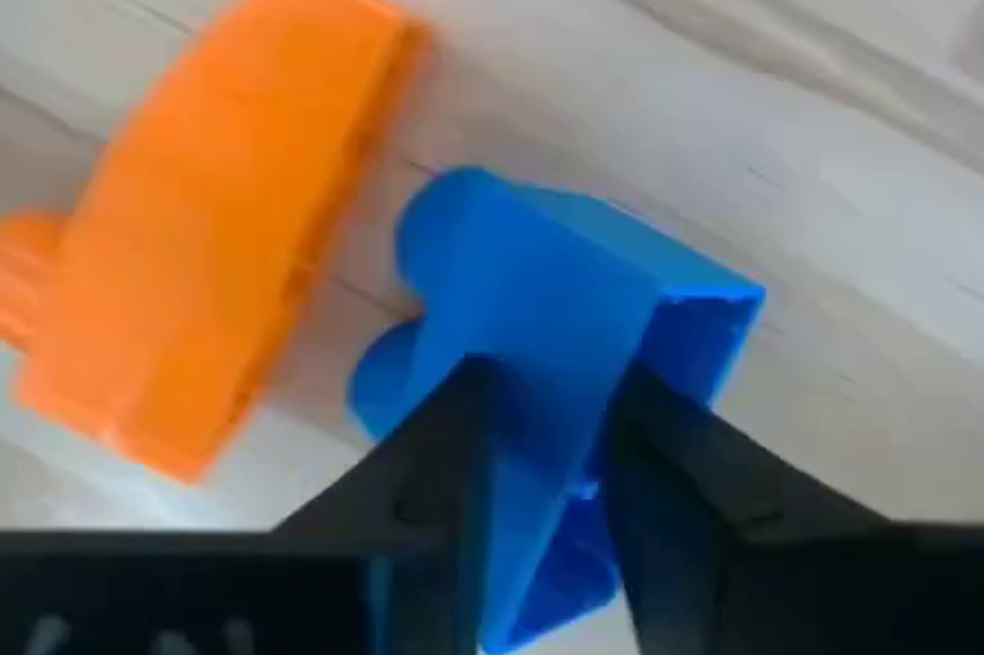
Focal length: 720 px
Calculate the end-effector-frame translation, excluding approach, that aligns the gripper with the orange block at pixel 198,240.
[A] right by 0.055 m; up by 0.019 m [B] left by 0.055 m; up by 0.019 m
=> B
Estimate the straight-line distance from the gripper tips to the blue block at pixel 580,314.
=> 0.019 m.
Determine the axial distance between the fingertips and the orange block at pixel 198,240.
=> 0.013 m.
